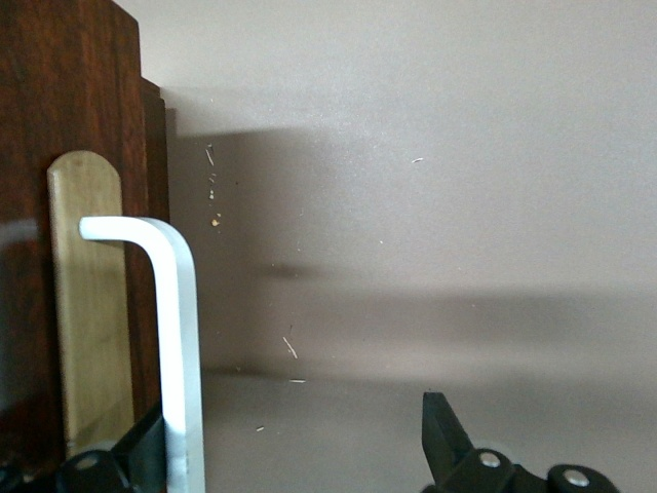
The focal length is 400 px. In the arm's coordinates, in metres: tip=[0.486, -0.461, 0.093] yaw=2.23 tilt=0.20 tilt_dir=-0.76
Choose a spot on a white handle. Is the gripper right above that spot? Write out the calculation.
White handle: pixel (176, 340)
Going straight down, the gripper lands at: (346, 326)
Offset right in the image ≈ -0.029 m
Offset up in the image ≈ 0.040 m, after correcting for the viewing angle (in raw pixels, the point is below the landing spot)
Image right, in the arm's axes = (cos(yaw), sin(yaw)) = (cos(2.23), sin(2.23)) = (-0.612, 0.790)
Image up, in the arm's axes = (-sin(yaw), cos(yaw)) = (-0.790, -0.612)
Move = offset right × image right + offset up × image up = -0.029 × (-0.612, 0.790) + 0.040 × (-0.790, -0.612) = (-0.014, -0.047) m
Goal = tip + move = (0.486, -0.461) + (-0.014, -0.047) = (0.472, -0.508) m
Distance to move = √((-0.014)² + (-0.047)²) = 0.049 m
Lined up (within 0.02 m)? 0.049 ≥ 0.02, so no
